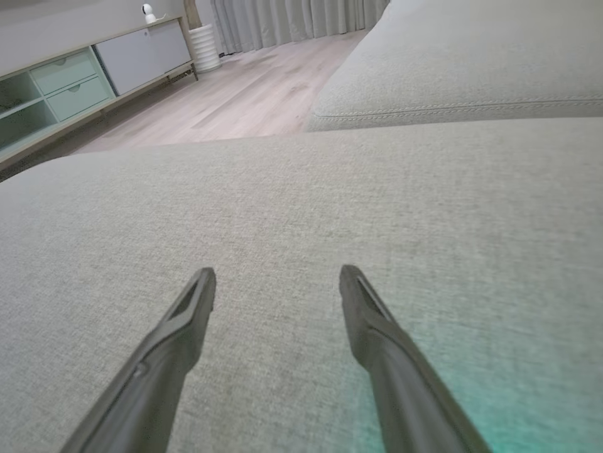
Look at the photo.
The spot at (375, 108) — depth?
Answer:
It's roughly 0.426m from the lens.
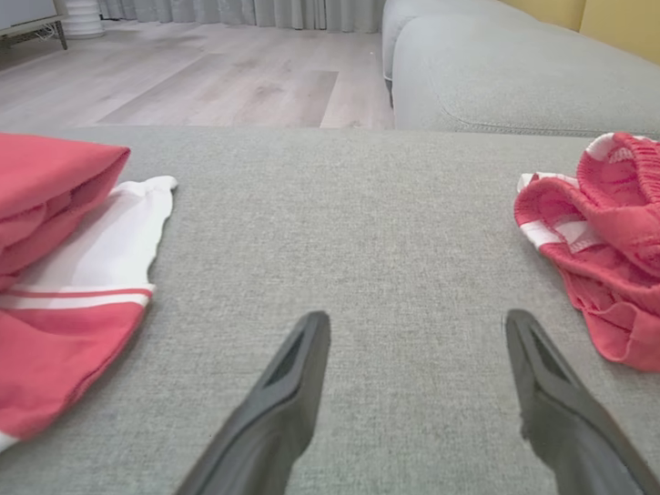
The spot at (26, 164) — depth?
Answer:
It's roughly 0.242m from the lens.
